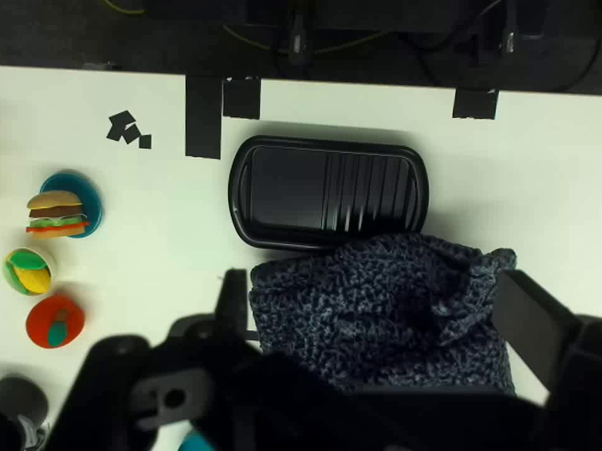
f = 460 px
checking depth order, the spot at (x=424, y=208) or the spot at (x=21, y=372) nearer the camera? The spot at (x=424, y=208) sits closer.
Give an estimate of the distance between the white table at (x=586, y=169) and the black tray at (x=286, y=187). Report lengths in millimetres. ~372 mm
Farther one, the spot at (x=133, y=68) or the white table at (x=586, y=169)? I think the spot at (x=133, y=68).
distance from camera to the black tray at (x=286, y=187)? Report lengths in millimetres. About 625 mm from the camera.
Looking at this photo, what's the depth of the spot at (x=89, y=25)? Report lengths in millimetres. Its depth is about 1429 mm.
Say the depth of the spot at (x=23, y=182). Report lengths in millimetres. Its depth is about 682 mm.
